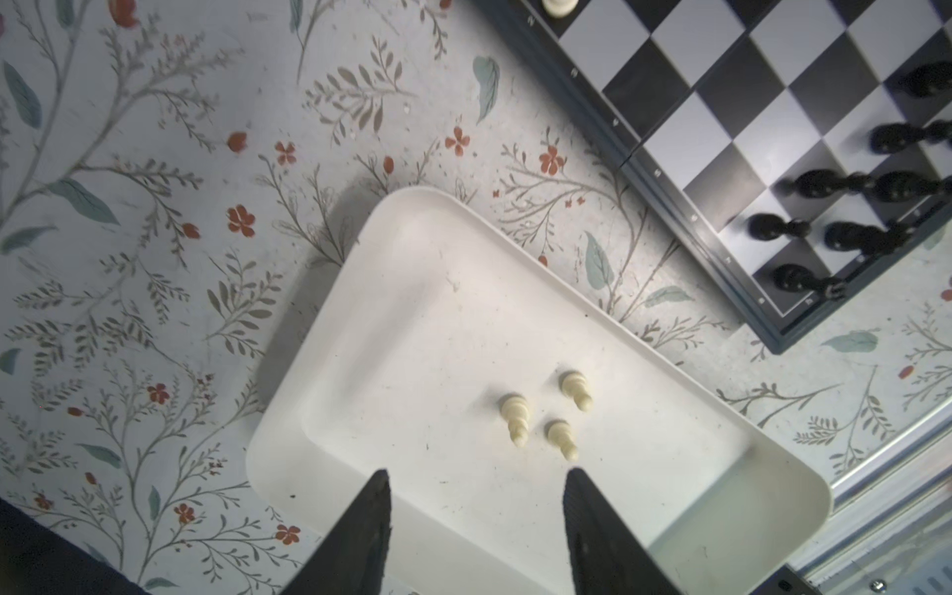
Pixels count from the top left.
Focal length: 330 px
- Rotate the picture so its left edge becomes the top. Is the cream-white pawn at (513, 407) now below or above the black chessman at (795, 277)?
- Above.
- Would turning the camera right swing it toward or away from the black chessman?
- Toward.
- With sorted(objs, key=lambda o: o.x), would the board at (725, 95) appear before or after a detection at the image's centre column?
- After.
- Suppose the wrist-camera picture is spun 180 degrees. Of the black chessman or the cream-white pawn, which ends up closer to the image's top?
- The cream-white pawn.
